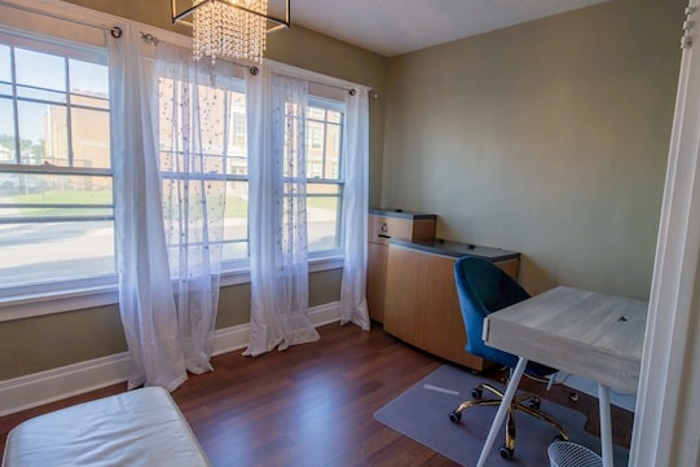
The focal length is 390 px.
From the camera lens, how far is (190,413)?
7.31ft

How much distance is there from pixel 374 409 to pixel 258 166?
1863 millimetres

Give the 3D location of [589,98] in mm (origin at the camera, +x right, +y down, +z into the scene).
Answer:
(1622, -913, 2609)

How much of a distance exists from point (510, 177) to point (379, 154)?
137cm

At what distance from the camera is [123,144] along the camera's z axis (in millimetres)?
2299

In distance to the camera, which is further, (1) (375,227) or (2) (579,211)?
(1) (375,227)

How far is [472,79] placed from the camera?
10.5 ft

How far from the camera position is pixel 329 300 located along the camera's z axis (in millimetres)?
3704

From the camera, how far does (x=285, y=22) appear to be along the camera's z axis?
1588 millimetres

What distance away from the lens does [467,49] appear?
3.22m

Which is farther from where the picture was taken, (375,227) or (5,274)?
(375,227)

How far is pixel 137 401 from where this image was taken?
1530mm

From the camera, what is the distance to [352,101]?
11.5 ft

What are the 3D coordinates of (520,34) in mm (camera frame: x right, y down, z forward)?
(1287, -1502, 2899)

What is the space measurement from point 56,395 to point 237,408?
1.06 metres

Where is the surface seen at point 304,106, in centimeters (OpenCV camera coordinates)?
(-37, -103, 314)

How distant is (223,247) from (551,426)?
2431 mm

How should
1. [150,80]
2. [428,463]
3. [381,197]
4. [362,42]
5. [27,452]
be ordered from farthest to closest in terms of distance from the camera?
[381,197]
[362,42]
[150,80]
[428,463]
[27,452]

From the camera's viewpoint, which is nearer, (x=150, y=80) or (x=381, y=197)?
(x=150, y=80)

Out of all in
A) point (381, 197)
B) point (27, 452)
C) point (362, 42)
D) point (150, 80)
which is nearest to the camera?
point (27, 452)

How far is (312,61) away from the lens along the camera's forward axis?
10.6ft

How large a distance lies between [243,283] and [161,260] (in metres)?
0.74

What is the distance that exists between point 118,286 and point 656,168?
11.2 ft
